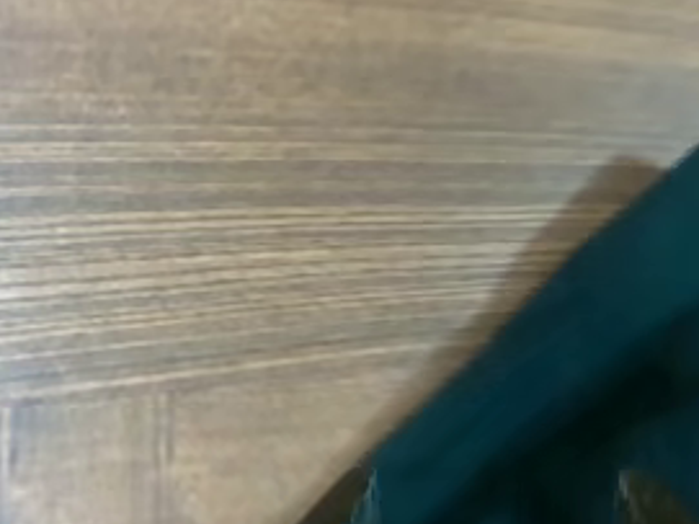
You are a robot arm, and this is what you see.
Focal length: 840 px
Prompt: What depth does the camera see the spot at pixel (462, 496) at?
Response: about 24.4 centimeters

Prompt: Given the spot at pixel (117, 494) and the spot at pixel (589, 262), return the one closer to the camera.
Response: the spot at pixel (117, 494)

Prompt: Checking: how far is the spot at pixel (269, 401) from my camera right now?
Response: about 24.0 centimeters

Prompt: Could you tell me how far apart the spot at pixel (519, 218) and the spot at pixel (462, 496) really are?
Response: about 8.8 centimeters

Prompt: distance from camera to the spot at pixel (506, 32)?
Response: about 27.7 centimeters

